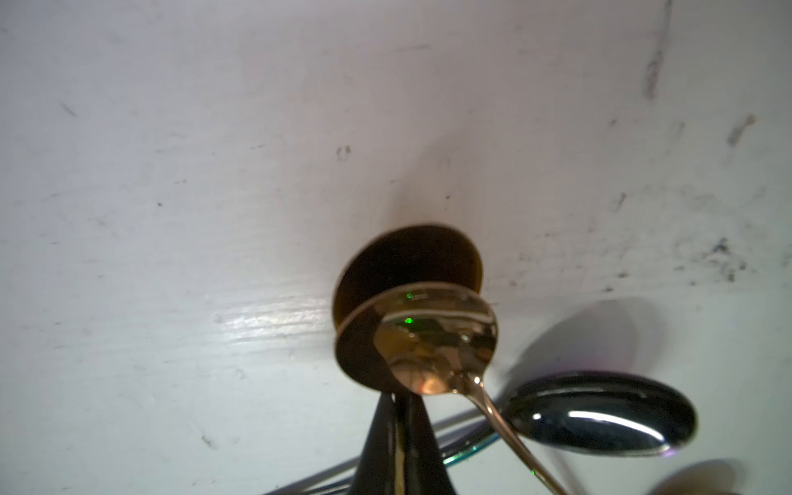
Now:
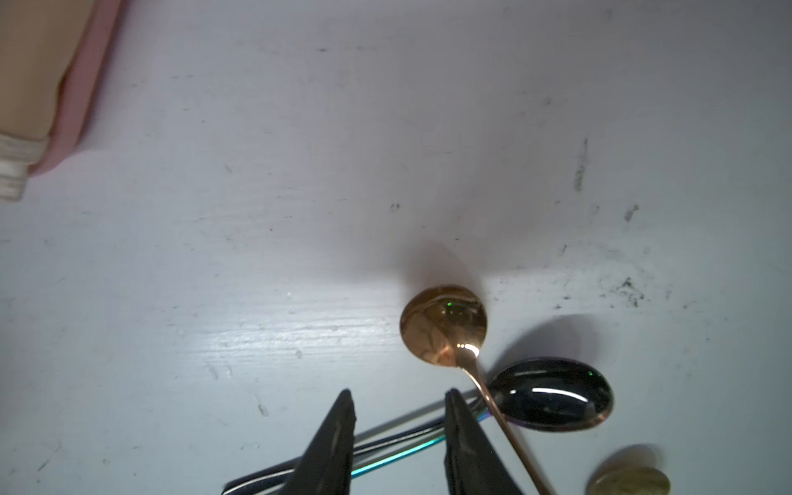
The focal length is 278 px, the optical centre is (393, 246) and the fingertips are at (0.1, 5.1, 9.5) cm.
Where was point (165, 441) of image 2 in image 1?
[100, 481]
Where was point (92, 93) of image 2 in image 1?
out of view
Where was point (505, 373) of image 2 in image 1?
[526, 390]
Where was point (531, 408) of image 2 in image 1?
[568, 439]
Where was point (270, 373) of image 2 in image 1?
[208, 399]
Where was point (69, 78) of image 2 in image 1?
out of view
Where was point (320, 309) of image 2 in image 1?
[256, 314]
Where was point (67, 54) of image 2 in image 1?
out of view
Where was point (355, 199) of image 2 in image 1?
[274, 142]
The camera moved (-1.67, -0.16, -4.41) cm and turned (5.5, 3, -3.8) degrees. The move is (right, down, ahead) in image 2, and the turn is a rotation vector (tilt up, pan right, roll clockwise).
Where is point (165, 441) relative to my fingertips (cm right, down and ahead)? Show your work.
Same point in image 1: (100, 481)
Lens distortion: small
Corrected for the turn = (100, 481) rotated by (-5.5, -3, 3.8) degrees = (18, 524)
Disparity in x = 18 − 165 = -147 px
Pixels from centre = 18 − 393 = -375 px
Depth = (focal length × move right − pixels from centre × move ahead) / disparity = (278 × (-1.67) − (-375) × (-4.41)) / (-147) = (-464.26 − 1653.75) / (-147) = -2118.01 / (-147) = 14.4 cm
Right of the camera ≈ -11.9 cm
Down from the camera ≈ 9.5 cm
From the fingertips = (right, down, depth) − fingertips = (-11.9, 9.5, 14.4) − (0.1, 5.1, 9.5) = (-12.0, 4.4, 4.9) cm
Between the fingers? no
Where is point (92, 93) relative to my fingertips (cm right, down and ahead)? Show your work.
Same point in image 1: out of view, so can't triangulate
Estimated depth ≈ 10.1 cm
Right of the camera ≈ -11.0 cm
Down from the camera ≈ -5.2 cm
From the fingertips = (right, down, depth) − fingertips = (-11.0, -5.2, 10.1) − (0.1, 5.1, 9.5) = (-11.1, -10.3, 0.6) cm
Between the fingers? no
